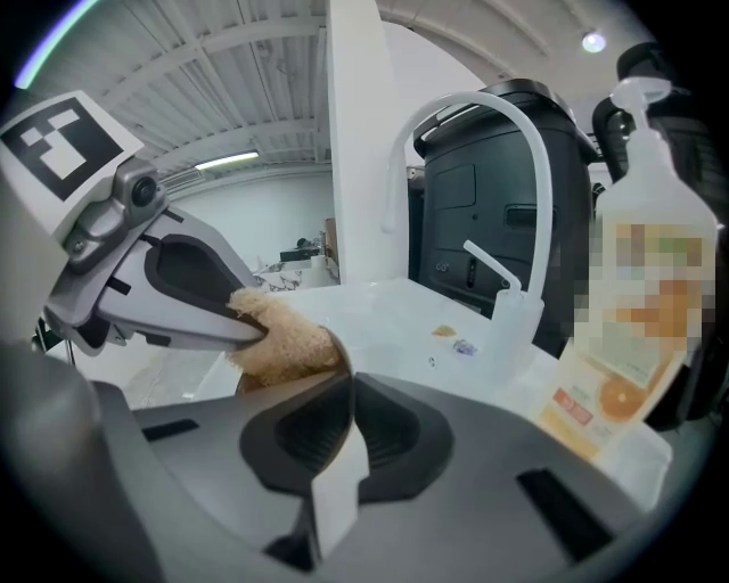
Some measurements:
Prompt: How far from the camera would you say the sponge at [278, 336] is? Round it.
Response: 0.11 meters

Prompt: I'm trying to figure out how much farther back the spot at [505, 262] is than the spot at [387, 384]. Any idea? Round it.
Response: 0.25 meters

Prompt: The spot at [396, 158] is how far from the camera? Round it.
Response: 0.21 meters

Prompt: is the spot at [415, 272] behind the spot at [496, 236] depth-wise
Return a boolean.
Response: true

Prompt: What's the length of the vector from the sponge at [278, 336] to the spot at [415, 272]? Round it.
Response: 0.69 meters

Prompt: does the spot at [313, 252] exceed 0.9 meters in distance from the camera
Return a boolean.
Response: true

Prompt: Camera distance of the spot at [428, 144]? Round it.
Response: 0.47 meters

